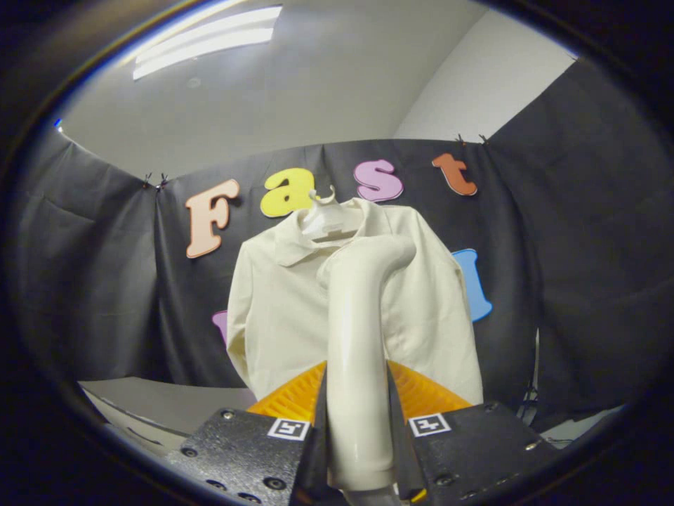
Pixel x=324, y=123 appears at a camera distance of 2.18 meters.
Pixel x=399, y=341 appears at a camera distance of 0.35 meters.
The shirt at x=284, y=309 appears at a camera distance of 0.37 meters.
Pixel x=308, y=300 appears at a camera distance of 0.38 meters.
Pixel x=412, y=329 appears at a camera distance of 0.36 meters.
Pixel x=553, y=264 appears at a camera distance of 0.62 meters.
